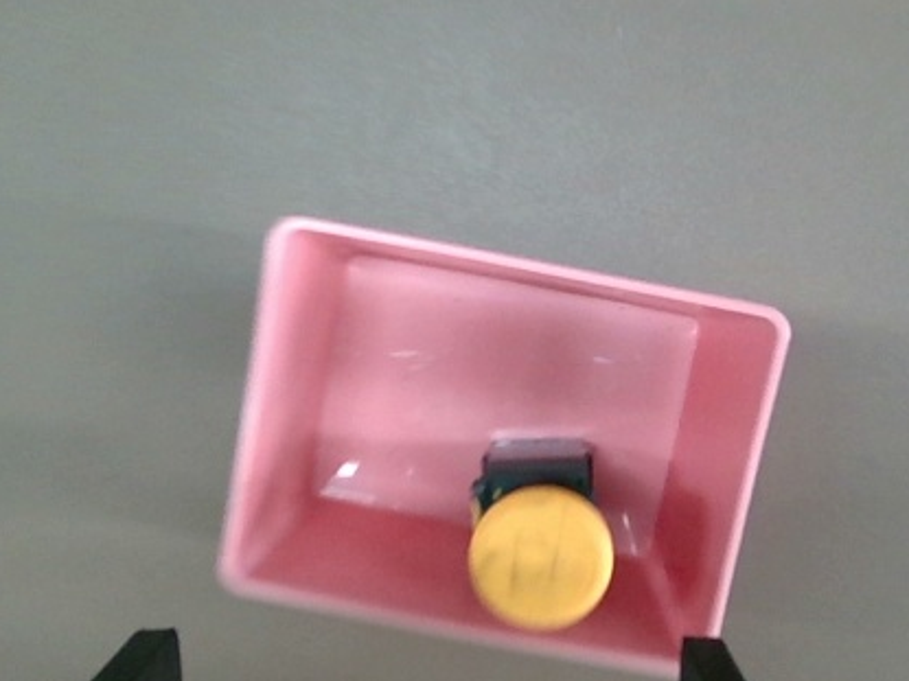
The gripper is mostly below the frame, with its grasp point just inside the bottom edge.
By how much, and which way, is the pink box seen at column 408, row 351 off to the side of the gripper? No need to be exact.

Roughly 2 centimetres left for the pink box seen at column 408, row 351.

Quick one: fingertip distance to the yellow button seen at column 539, row 548? No need to be exact.

roughly 7 centimetres

The pink box seen at column 408, row 351: still ahead of the fingertips after they advance 10 centimetres in the direction they face?

Yes

